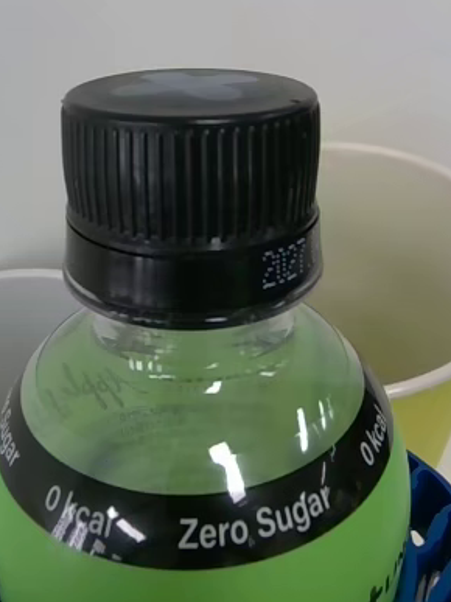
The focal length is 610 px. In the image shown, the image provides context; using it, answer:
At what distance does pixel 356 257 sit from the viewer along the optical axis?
0.447 m

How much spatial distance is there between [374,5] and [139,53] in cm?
16.4

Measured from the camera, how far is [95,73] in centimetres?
32.3

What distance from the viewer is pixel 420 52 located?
16.83 inches

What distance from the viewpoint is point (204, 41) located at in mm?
340

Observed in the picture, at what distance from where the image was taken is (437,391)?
284 mm

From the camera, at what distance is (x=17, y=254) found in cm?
36.7

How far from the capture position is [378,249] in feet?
1.425

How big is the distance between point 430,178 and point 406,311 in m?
0.100

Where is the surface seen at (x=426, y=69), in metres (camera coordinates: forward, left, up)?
(0.442, -0.149, 0.172)

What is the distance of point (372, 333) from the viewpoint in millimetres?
470

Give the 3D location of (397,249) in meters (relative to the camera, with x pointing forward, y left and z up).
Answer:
(0.425, -0.119, 0.036)

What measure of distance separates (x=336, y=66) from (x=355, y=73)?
0.065ft

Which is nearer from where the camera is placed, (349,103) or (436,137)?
(349,103)

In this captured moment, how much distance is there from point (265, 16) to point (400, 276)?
0.650 feet

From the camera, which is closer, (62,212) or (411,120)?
(62,212)

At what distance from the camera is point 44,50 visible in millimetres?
303

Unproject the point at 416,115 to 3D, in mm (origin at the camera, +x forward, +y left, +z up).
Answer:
(468, -148, 144)

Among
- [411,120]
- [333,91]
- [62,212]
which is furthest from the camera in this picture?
[411,120]

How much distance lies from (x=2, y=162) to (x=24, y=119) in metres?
0.028

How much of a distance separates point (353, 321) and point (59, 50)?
291mm

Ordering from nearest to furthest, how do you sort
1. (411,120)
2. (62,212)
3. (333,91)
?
(62,212)
(333,91)
(411,120)
